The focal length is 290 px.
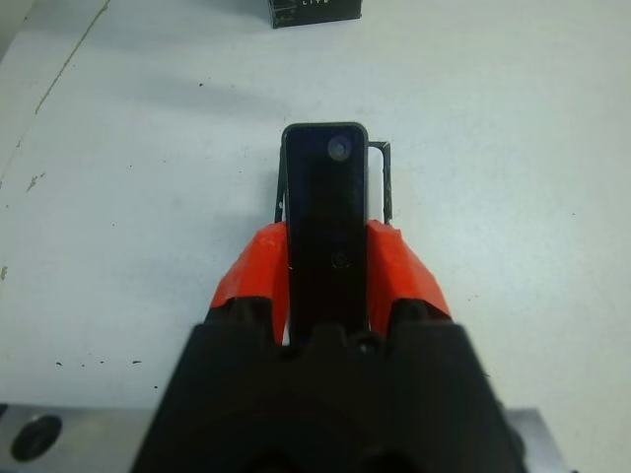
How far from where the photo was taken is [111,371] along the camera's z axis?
126 millimetres

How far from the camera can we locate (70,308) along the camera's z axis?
5.25 inches

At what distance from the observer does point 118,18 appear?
0.589 ft

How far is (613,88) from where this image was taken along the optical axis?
6.26 inches

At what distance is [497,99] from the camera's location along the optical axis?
0.520 feet

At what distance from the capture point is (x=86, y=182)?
15.0 cm

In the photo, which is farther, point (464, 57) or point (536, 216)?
point (464, 57)

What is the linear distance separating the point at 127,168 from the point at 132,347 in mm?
90

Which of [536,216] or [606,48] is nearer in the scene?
[536,216]

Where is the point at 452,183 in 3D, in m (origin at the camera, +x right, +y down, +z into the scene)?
(0.063, -0.036, 0.146)

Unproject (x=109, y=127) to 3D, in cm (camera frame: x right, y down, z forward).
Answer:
(-11.7, -6.9, 15.8)

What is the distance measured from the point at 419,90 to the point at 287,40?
8.3cm

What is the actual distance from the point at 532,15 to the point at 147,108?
0.234 meters

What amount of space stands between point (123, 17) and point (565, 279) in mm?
289

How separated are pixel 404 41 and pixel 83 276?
0.211m

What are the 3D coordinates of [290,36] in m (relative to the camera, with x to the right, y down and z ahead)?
(-0.020, -0.129, 0.172)

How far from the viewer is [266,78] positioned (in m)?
0.165

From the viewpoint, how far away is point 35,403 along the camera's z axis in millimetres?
123

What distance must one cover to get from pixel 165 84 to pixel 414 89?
0.458ft

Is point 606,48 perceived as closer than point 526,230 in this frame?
No

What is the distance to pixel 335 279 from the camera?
11.1 cm
